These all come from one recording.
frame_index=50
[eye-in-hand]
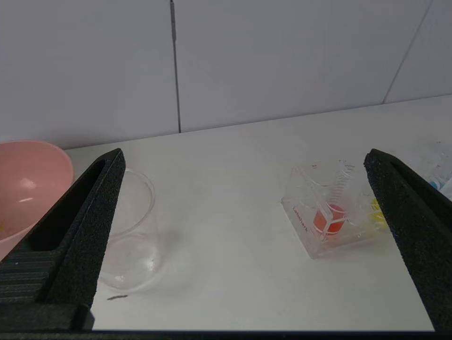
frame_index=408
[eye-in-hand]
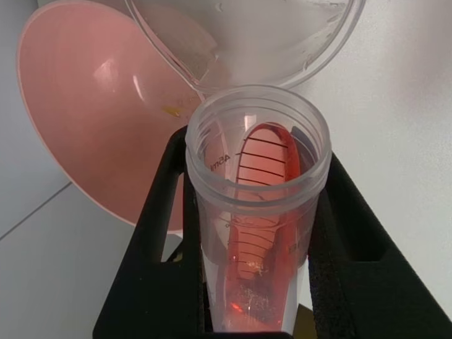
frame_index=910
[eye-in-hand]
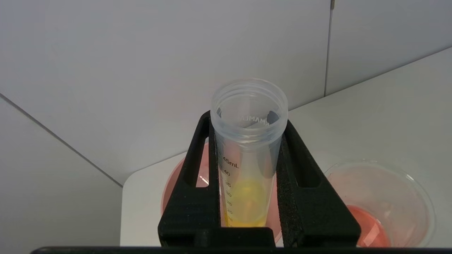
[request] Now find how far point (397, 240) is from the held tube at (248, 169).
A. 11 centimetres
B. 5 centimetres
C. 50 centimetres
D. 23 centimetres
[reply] D
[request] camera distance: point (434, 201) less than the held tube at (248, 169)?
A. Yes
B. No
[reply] B
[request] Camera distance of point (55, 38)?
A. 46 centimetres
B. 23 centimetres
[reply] B
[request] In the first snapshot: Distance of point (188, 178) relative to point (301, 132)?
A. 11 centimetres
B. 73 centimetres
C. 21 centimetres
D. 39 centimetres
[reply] C
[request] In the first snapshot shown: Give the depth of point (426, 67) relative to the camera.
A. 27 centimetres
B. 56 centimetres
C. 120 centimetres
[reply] B
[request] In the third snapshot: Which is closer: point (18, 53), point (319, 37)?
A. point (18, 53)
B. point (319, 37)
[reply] A
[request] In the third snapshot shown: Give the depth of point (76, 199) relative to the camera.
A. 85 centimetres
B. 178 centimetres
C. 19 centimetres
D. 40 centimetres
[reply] D
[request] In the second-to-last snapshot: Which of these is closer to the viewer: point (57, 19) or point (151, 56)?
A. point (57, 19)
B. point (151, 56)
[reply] A
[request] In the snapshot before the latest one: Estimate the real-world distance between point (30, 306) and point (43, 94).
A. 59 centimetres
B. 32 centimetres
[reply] B
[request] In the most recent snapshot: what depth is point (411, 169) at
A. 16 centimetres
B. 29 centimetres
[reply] B
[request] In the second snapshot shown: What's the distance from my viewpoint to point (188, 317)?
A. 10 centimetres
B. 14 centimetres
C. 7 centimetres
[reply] C
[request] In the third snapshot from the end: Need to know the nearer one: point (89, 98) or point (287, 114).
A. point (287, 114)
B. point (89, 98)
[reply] B
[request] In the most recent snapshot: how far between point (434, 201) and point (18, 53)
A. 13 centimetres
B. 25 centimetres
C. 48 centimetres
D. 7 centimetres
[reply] C
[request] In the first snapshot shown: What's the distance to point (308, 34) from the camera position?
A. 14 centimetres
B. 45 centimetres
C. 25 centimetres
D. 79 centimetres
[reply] B
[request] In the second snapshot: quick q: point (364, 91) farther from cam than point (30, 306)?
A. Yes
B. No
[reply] B
